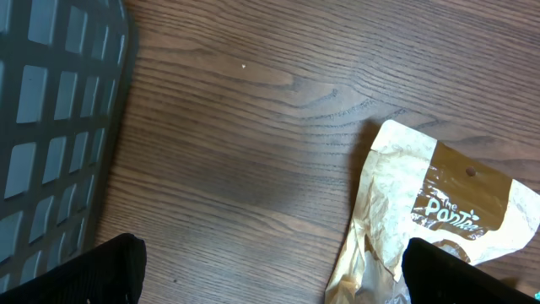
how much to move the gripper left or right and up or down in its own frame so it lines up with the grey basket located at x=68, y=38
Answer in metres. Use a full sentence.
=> It's 0.102 metres left and 0.064 metres up in the gripper's frame.
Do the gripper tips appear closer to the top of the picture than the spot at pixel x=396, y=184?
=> No.
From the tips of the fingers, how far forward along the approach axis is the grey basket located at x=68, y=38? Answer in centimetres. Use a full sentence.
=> The along-axis distance from the fingertips to the grey basket located at x=68, y=38 works out to 7.8 centimetres.
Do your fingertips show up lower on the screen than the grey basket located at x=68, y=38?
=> Yes.
